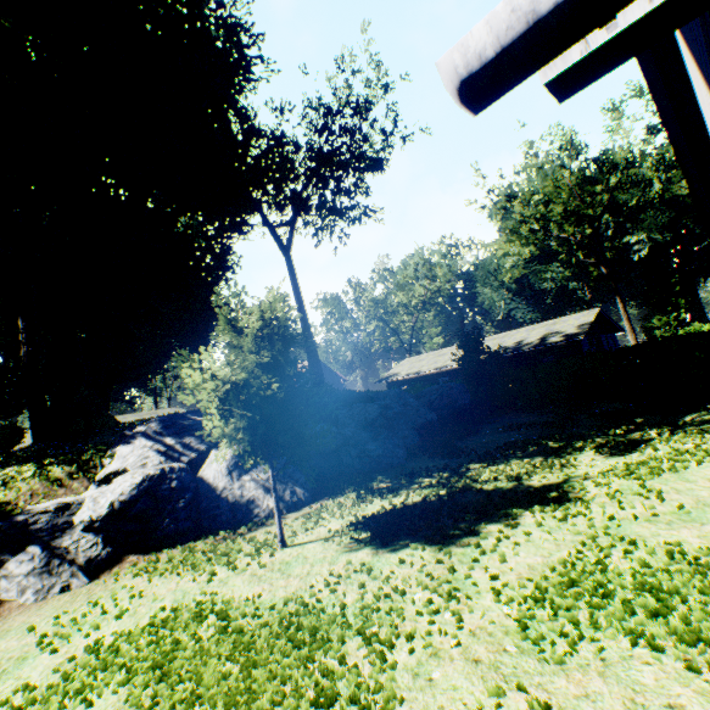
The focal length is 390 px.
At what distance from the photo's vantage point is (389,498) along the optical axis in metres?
9.31

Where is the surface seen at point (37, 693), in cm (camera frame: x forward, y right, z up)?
(431, -346, -368)

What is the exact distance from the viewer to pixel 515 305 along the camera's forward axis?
78.3m

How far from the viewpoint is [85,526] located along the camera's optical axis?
332 inches

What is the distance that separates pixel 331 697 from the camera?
3370mm

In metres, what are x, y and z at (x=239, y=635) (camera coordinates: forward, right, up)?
(4.64, -1.35, -3.26)

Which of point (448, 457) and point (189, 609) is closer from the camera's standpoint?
point (189, 609)

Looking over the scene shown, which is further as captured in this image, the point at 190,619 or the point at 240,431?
the point at 240,431

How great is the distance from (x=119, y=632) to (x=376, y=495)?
19.2 feet

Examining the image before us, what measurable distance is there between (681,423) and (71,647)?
43.8ft

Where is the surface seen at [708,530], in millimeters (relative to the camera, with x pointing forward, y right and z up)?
(4762, 4158, -2059)

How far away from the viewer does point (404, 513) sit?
789 cm

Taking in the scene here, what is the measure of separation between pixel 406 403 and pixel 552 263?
69.9m

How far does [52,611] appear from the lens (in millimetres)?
6443

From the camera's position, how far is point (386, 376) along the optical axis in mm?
43639

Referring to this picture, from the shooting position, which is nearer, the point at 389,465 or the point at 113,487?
the point at 113,487

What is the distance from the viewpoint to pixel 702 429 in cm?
896

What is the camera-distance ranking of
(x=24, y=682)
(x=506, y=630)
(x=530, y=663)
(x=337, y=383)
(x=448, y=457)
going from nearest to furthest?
(x=530, y=663), (x=506, y=630), (x=24, y=682), (x=448, y=457), (x=337, y=383)

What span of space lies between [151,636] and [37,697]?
1.16 meters

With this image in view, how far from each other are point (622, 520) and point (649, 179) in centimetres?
4084

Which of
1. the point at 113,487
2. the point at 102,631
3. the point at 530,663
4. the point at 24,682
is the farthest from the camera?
the point at 113,487

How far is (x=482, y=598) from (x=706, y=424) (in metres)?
8.46

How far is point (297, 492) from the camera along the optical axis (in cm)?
1023
